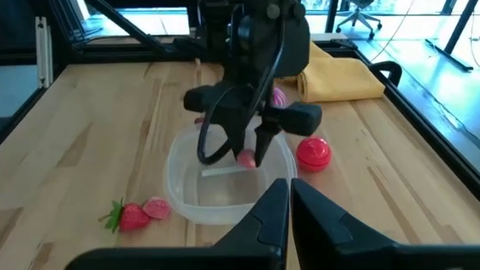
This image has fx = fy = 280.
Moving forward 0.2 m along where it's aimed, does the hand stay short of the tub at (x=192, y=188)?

Yes.

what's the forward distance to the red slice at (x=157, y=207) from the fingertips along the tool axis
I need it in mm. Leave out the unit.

207

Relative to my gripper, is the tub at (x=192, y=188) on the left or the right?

left

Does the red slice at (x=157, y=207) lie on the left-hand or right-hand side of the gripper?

left

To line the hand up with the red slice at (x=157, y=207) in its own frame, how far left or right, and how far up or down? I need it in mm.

left 151, down 147

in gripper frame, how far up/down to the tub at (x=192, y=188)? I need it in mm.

down 145

